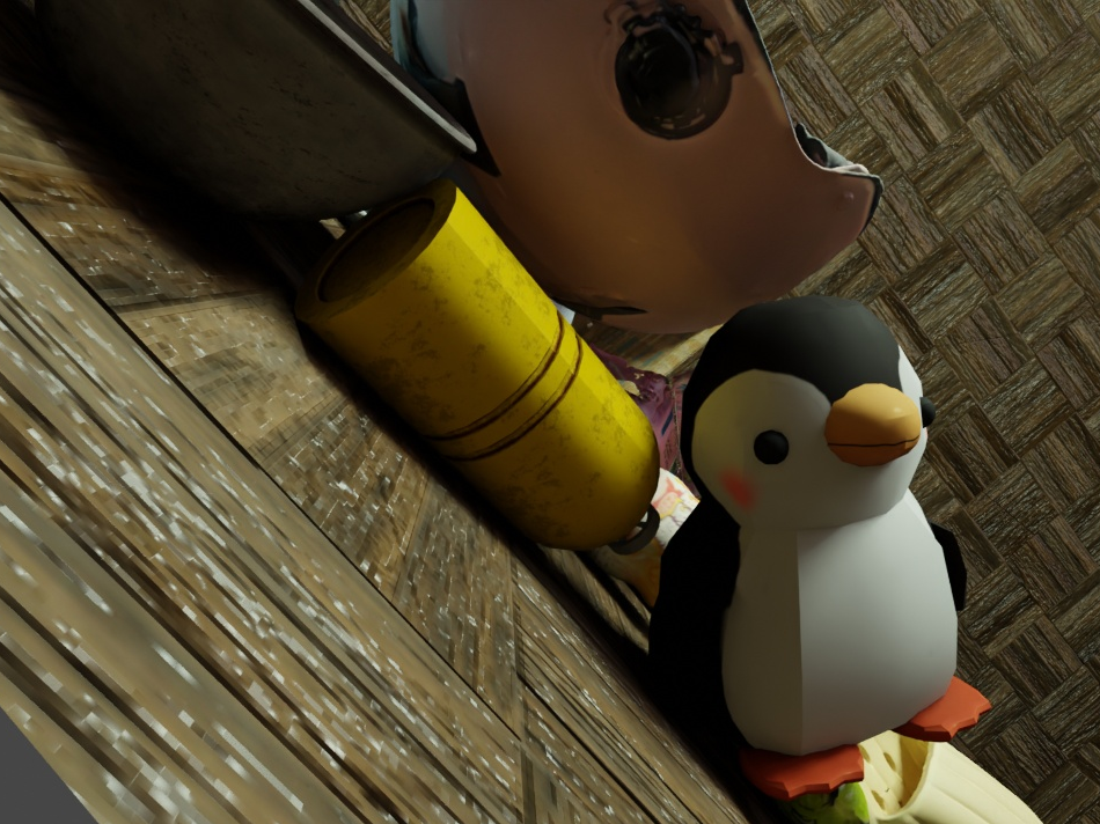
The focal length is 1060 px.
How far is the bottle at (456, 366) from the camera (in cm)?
40.2
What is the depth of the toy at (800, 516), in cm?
45.7
